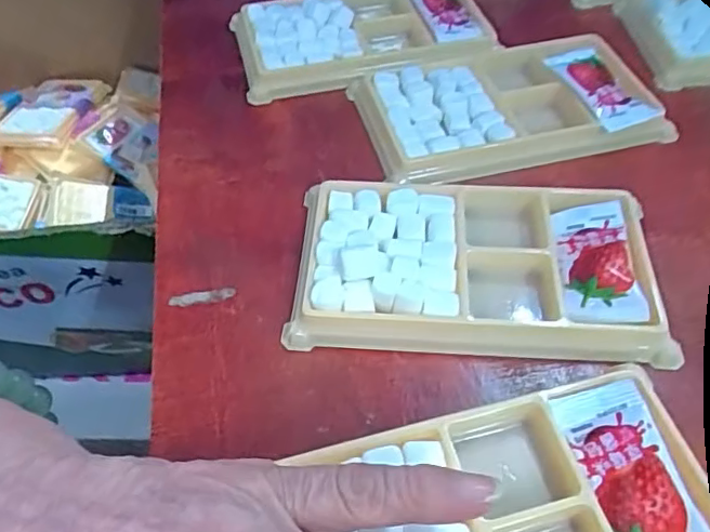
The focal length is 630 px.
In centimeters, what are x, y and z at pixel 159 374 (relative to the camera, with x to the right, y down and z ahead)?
(-6.9, 3.8, 22.1)

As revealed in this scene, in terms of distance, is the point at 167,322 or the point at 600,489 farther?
the point at 167,322

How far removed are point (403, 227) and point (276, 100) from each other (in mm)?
114

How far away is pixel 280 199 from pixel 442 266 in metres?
0.08

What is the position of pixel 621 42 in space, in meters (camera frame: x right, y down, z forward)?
(0.151, -0.127, 0.356)

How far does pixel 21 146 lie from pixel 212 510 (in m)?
0.62

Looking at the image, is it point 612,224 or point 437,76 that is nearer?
point 612,224

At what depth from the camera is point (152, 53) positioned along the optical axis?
70.4 centimetres

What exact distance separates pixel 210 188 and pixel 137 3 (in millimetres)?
474

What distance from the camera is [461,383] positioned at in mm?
217

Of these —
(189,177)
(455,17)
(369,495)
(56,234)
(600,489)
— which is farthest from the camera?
(56,234)

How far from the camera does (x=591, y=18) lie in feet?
1.21

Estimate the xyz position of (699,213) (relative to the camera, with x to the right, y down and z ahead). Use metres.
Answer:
(0.145, -0.022, 0.264)

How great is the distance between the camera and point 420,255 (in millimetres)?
240

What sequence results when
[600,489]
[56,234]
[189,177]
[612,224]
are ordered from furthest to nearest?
1. [56,234]
2. [189,177]
3. [612,224]
4. [600,489]

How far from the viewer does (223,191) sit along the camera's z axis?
0.915 ft

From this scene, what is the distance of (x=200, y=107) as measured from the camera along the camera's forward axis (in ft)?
1.04

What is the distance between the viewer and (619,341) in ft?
0.72

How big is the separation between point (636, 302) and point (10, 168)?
2.086 feet

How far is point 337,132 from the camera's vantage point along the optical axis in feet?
0.99

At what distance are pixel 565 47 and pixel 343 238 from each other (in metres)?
0.17

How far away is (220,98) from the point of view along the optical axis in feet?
1.06

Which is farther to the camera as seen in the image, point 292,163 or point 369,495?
point 292,163
